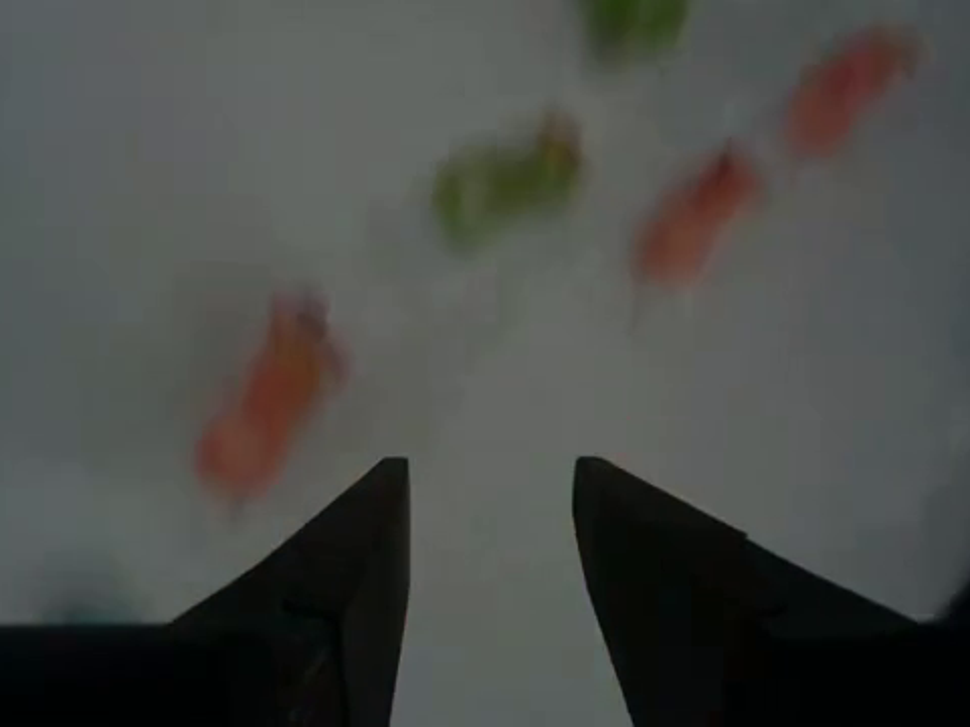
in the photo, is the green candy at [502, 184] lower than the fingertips No.
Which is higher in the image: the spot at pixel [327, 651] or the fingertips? In the image, the fingertips appear higher than the spot at pixel [327, 651].
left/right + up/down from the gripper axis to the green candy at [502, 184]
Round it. To center the green candy at [502, 184] on the tool axis, the gripper moves 1cm to the right and 4cm up.
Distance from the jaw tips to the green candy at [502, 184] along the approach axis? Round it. The forward offset of the green candy at [502, 184] from the gripper's fingertips along the gripper's axis is 11cm.
